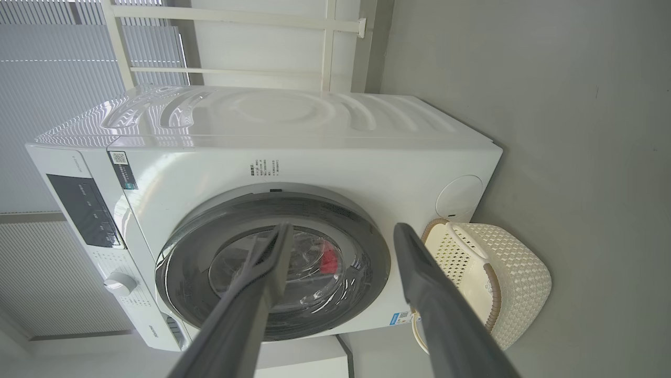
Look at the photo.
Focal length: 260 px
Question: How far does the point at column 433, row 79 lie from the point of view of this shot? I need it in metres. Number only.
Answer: 0.750

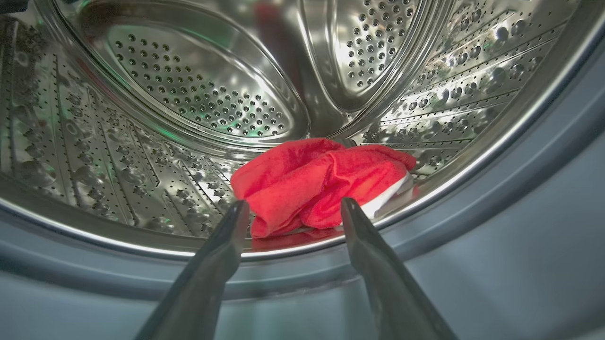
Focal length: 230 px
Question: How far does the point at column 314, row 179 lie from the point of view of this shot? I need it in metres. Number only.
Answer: 0.158

